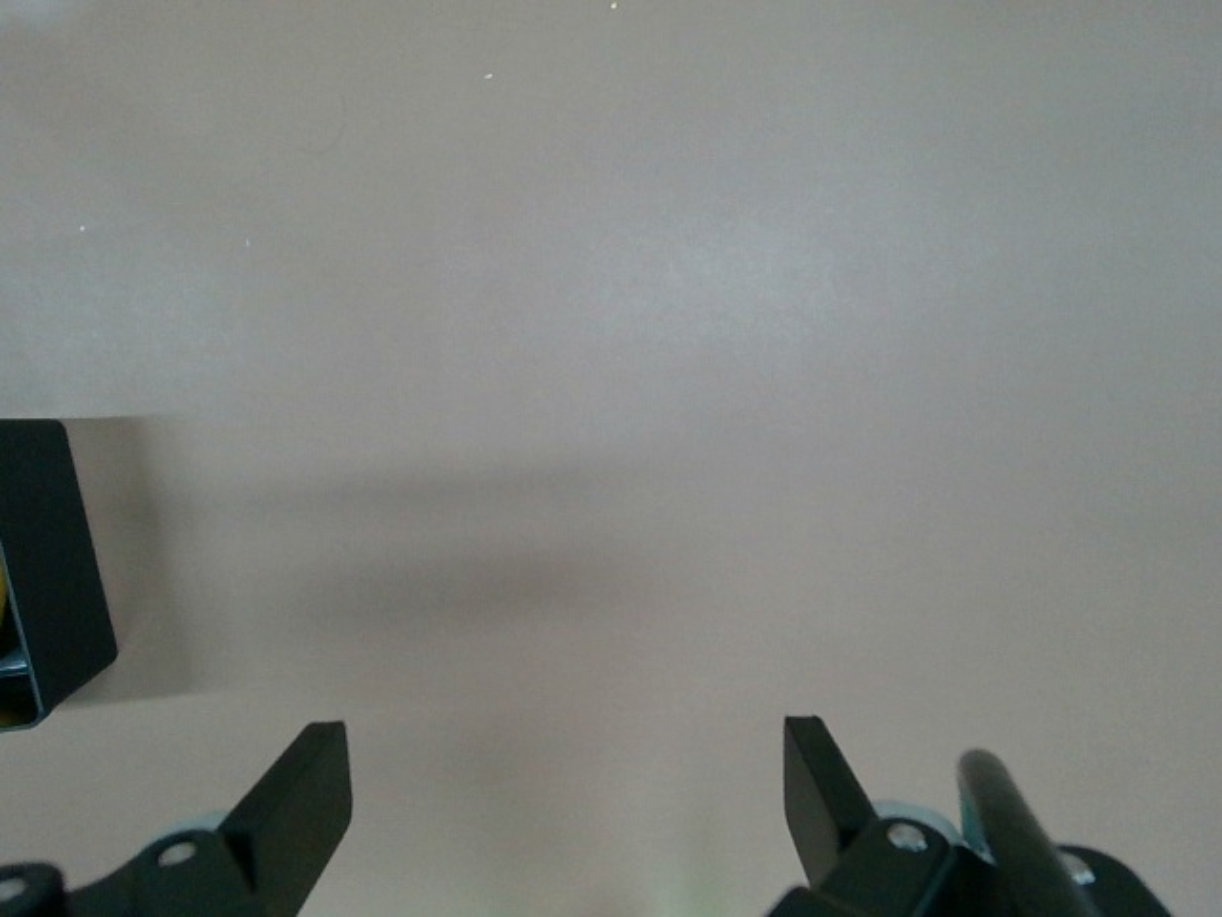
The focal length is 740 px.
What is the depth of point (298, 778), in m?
0.126
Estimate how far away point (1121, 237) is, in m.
0.590
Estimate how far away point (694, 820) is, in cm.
67.3
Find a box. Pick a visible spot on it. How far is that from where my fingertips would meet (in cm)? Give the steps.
Where the fingertips would meet: pixel (567, 730), depth ≈ 16.4 cm
Box: pixel (37, 574), depth ≈ 56.3 cm
Forward = object depth − fingertip depth = 56.3 − 16.4 = 39.9 cm
Right of the fingertips ≈ -43.5 cm
Down from the fingertips ≈ 2.7 cm
Distance = √(forward² + right² + down²) = √(39.9² + (-43.5)² + 2.7²) = 59.1 cm
